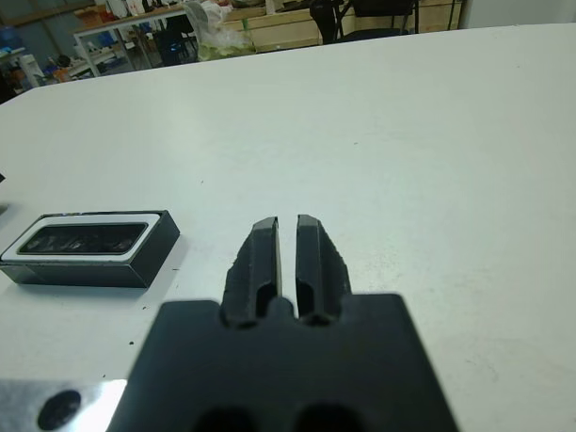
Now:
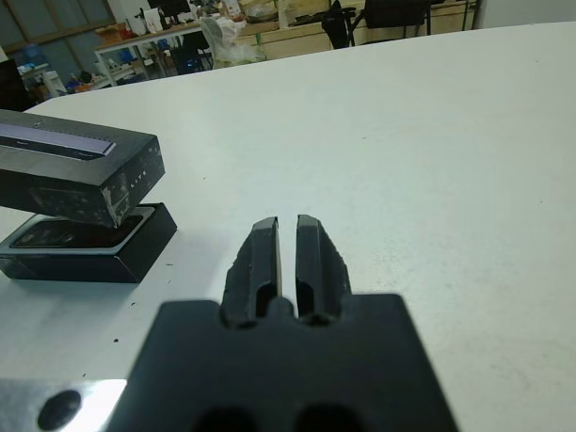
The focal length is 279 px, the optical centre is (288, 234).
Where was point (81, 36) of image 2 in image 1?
[59, 18]
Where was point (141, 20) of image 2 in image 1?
[122, 1]
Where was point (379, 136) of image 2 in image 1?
[370, 141]
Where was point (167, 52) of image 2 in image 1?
[149, 35]
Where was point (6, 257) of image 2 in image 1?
[13, 264]
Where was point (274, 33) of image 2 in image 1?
[261, 19]
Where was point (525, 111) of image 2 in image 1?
[505, 120]
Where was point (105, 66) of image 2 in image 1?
[85, 49]
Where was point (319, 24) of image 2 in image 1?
[307, 10]
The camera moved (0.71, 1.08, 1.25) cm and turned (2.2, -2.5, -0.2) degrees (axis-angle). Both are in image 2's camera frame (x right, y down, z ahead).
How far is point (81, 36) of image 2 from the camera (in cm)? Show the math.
Match in image 1: (59, 18)
Lens distortion: too large to triangulate
Estimated depth ≈ 358.7 cm
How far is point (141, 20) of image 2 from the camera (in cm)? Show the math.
Match in image 1: (122, 1)
Lens distortion: too large to triangulate
Estimated depth ≈ 292.2 cm
